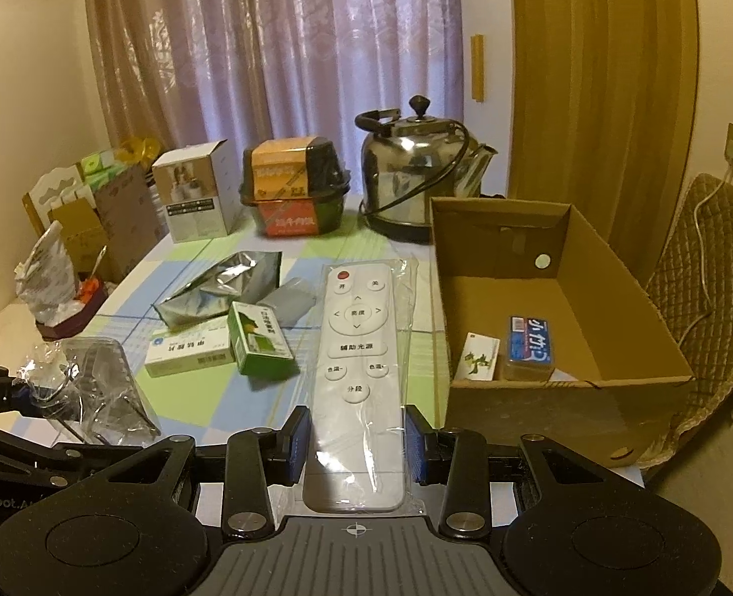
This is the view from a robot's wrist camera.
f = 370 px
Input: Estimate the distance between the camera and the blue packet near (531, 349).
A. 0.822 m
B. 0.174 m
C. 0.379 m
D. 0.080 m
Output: C.
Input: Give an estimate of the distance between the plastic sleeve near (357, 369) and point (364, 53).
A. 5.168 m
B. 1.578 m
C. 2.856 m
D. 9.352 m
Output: B.
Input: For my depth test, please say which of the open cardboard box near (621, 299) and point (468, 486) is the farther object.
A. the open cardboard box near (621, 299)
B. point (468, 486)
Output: A.
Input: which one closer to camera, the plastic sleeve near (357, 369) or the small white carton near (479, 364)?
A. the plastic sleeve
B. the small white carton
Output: A.
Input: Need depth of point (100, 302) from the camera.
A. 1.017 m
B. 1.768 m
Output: A.
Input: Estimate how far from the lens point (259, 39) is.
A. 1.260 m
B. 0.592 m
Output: A.
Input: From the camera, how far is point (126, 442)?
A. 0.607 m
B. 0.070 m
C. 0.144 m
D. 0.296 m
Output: C.
